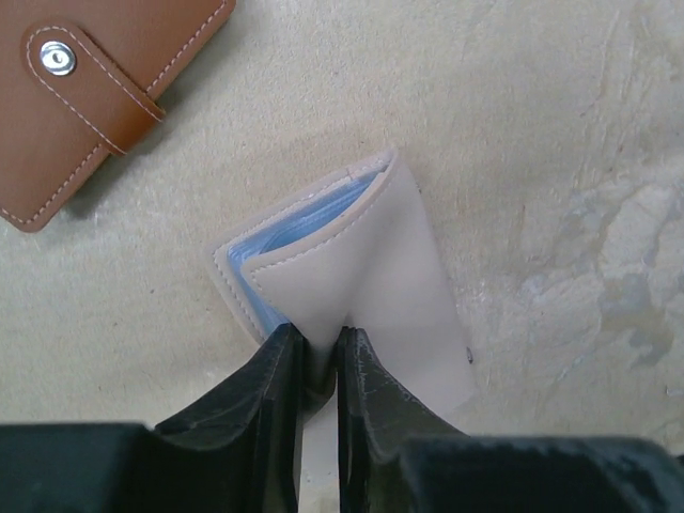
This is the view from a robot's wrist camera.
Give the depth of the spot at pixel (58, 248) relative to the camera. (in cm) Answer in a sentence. The camera sees the spot at pixel (58, 248) at a depth of 17.2 cm.
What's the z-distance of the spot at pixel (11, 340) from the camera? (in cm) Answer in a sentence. The photo places the spot at pixel (11, 340) at a depth of 17.7 cm.
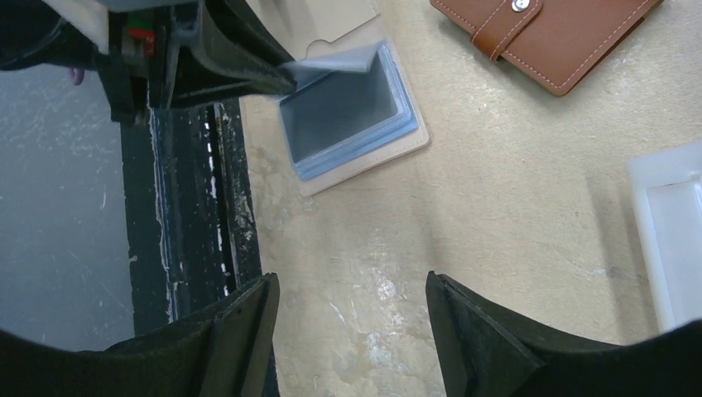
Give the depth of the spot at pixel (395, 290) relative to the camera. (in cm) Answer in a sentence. The camera sees the spot at pixel (395, 290) at a depth of 24.4 cm.
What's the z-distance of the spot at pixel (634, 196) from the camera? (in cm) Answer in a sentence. The photo places the spot at pixel (634, 196) at a depth of 16.9 cm.
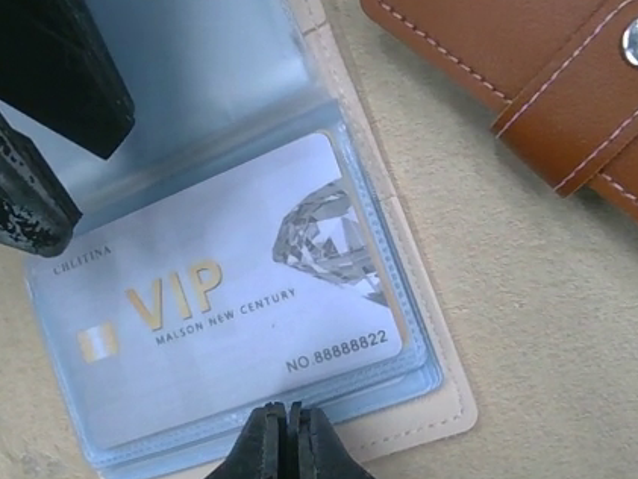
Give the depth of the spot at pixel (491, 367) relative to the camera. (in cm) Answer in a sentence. The camera sees the spot at pixel (491, 367) at a depth of 15.6 cm.
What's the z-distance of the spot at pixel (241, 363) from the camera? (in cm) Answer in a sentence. The photo places the spot at pixel (241, 363) at a depth of 15.7 cm.
